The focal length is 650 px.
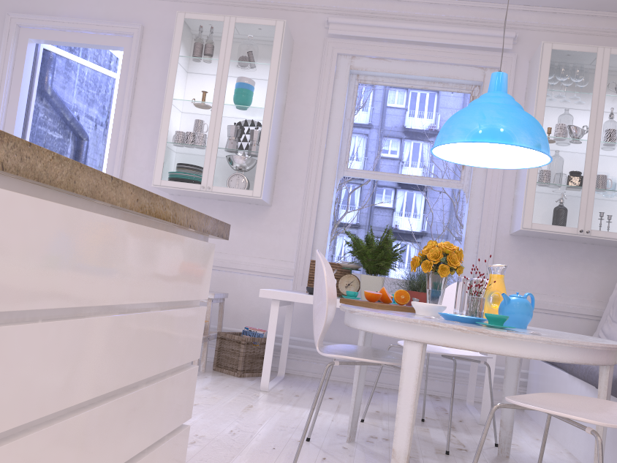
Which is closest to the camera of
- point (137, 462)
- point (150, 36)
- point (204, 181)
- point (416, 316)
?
point (137, 462)

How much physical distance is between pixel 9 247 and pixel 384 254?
3.60 metres

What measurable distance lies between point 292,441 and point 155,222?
1.80 meters

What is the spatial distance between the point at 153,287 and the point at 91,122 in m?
5.25

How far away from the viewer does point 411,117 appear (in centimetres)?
509

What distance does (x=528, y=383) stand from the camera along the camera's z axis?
445 centimetres

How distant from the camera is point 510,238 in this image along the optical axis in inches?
188

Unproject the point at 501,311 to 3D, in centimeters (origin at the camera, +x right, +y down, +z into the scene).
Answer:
(80, 33, 268)

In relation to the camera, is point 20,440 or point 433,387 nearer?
point 20,440

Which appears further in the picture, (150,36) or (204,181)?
(150,36)

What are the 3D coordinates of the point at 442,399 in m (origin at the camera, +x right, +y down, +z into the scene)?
(0.94, 1.18, 4.52)

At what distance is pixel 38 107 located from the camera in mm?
5645

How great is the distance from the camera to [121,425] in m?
1.21

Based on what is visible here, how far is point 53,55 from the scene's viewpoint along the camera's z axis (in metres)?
5.74

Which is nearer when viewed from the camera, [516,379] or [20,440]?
[20,440]

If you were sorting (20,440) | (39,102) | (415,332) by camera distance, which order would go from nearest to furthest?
(20,440), (415,332), (39,102)

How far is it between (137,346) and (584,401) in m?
1.51

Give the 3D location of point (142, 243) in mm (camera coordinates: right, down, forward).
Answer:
(-309, 22, 1208)

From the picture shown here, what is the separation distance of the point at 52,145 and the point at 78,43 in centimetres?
96

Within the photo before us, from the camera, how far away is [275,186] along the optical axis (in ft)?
16.4

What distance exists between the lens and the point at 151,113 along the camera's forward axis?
17.0ft

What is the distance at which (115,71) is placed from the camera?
7441 mm

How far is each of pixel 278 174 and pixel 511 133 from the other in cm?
244
